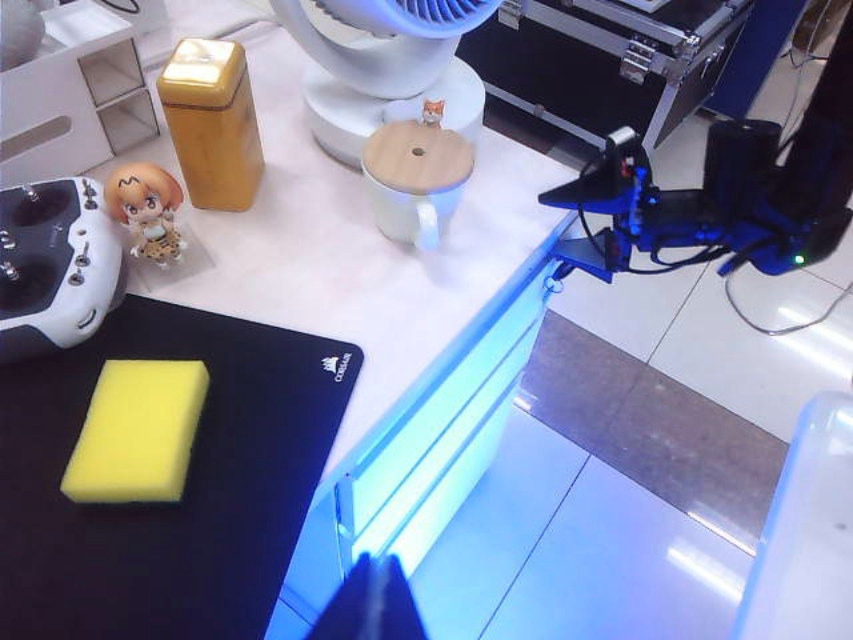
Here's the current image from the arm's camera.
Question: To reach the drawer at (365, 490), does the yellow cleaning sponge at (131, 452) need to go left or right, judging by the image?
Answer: right

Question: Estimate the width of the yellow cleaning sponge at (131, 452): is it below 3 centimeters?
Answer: No.

